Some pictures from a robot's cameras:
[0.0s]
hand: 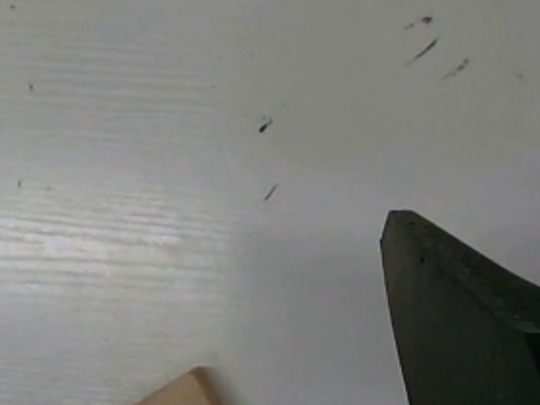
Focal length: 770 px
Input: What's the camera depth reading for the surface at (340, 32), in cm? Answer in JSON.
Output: {"value_cm": 29.6}
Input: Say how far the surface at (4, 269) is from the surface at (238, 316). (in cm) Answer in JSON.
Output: {"value_cm": 9.6}
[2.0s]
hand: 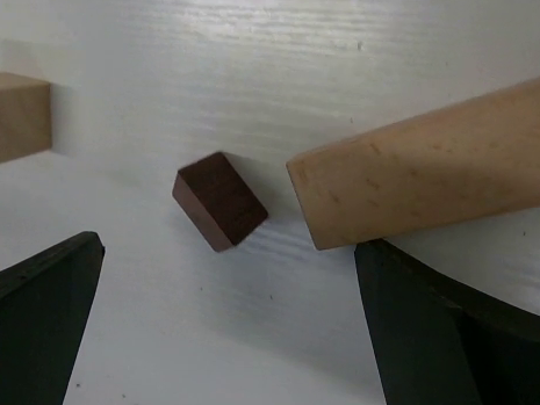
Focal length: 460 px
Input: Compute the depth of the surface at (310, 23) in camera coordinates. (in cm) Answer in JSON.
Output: {"value_cm": 13.7}
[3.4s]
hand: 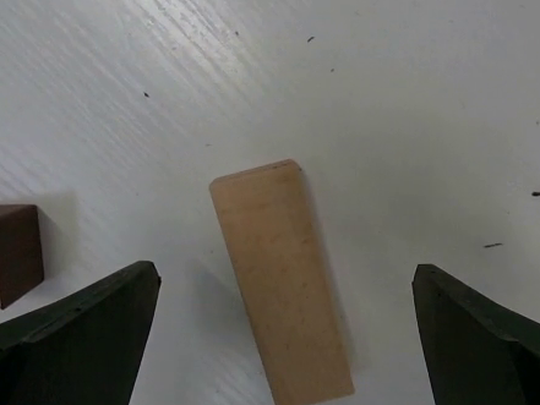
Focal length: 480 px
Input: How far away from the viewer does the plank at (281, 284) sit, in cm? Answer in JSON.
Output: {"value_cm": 16.9}
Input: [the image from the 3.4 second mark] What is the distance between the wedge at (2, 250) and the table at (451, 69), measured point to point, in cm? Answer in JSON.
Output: {"value_cm": 16.4}
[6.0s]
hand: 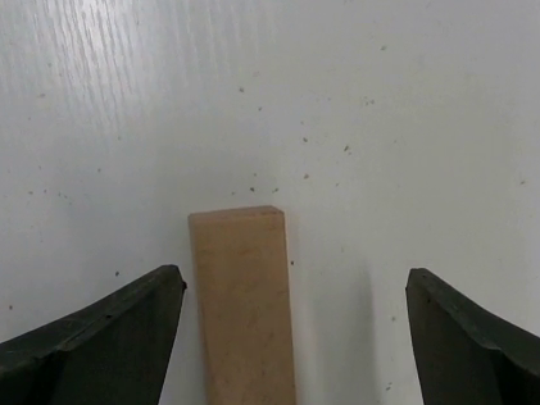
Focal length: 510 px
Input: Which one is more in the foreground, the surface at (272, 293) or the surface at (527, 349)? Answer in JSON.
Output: {"value": "surface at (527, 349)"}
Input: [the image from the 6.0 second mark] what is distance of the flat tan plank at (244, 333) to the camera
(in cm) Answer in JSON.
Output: {"value_cm": 16.6}
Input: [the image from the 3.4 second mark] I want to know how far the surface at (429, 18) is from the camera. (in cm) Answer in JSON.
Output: {"value_cm": 16.3}
